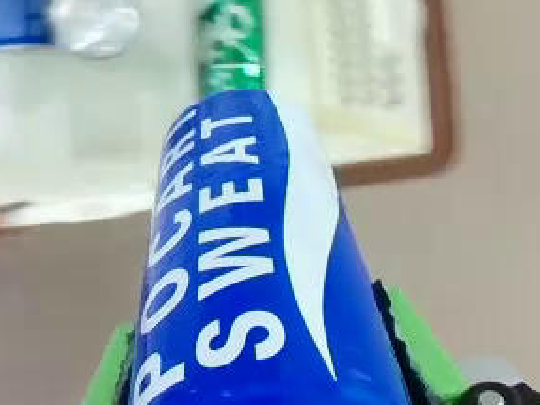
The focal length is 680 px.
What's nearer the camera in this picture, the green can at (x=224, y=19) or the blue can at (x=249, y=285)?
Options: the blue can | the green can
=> the blue can
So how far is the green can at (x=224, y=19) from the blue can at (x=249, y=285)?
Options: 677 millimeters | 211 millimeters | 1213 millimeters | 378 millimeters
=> 378 millimeters
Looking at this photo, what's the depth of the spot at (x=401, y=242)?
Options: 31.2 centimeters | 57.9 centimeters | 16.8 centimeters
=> 57.9 centimeters
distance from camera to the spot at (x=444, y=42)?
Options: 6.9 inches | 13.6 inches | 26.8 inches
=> 13.6 inches
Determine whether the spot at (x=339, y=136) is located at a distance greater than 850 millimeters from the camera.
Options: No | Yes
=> No
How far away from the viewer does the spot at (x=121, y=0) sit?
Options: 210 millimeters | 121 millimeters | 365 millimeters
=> 365 millimeters
